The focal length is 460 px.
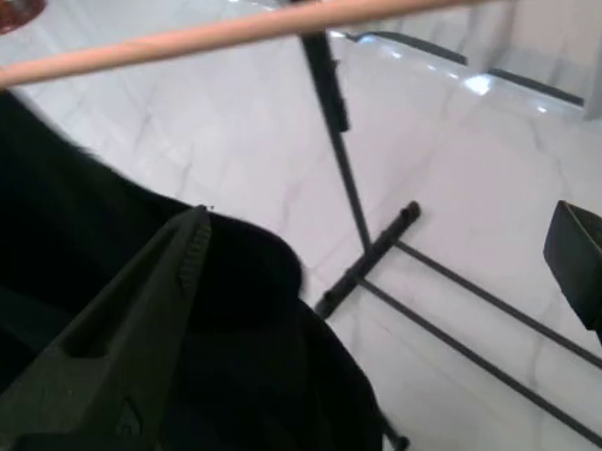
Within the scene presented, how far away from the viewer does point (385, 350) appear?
1048 mm

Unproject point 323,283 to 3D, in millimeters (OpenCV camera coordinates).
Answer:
(62, 153, 1197)

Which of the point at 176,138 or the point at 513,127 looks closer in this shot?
the point at 513,127

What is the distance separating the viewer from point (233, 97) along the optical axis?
5.740ft

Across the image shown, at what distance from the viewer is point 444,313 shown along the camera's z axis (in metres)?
1.055

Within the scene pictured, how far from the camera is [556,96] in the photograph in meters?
1.324

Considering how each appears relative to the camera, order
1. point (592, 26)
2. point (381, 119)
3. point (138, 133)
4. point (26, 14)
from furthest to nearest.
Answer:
1. point (26, 14)
2. point (138, 133)
3. point (381, 119)
4. point (592, 26)

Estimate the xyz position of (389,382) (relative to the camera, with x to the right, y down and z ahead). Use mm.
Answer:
(201, 352, 1004)

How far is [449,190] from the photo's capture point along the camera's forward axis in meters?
1.260

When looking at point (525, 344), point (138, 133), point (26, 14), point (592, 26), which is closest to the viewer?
point (525, 344)

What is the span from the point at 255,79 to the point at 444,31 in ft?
2.359

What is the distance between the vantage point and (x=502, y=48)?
1.392m

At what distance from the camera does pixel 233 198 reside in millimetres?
1461

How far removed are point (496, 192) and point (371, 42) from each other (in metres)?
0.847

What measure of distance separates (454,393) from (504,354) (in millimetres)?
142

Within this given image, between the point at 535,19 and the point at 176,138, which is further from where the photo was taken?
the point at 176,138

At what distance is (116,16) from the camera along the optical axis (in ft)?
7.723

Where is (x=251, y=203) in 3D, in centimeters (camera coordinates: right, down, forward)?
(-14.7, -6.8, 142.5)

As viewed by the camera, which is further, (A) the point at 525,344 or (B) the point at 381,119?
(B) the point at 381,119

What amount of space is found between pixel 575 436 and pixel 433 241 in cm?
54.1

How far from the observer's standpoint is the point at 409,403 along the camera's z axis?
0.966 meters

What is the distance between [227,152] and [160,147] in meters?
0.283

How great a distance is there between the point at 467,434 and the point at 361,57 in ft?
4.386
